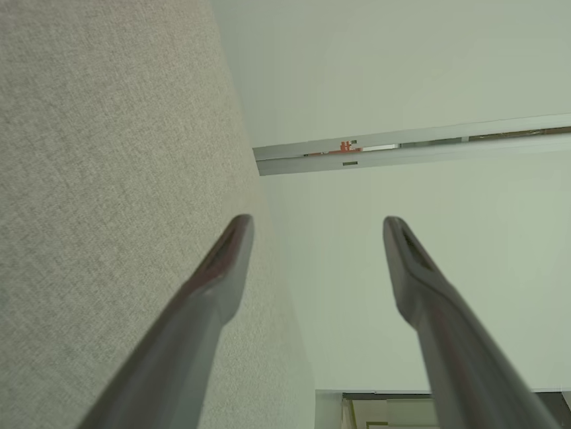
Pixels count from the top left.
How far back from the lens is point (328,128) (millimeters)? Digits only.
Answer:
700
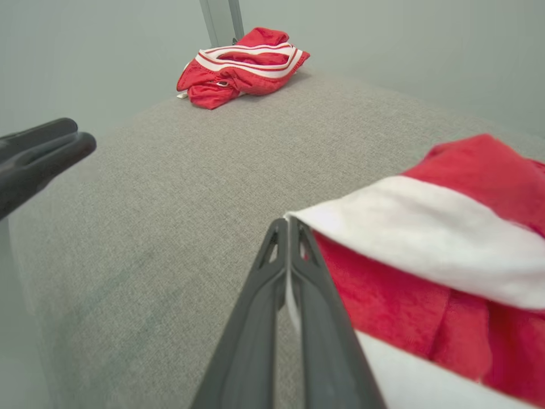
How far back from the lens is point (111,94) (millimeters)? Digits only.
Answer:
863
